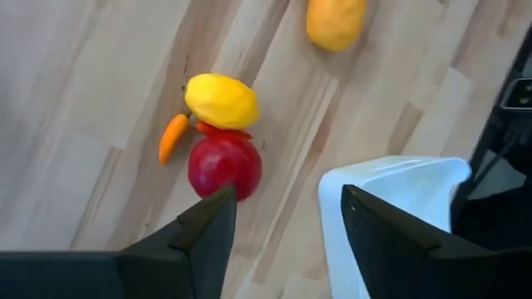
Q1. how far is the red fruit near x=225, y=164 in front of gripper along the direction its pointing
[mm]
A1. Roughly 116 mm.

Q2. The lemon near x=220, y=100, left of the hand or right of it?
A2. Going by the photo, left.

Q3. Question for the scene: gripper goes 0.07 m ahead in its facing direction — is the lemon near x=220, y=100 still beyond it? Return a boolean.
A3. true

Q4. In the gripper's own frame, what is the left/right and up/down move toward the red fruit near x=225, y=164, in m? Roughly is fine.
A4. Go 0.05 m left and 0.03 m down.

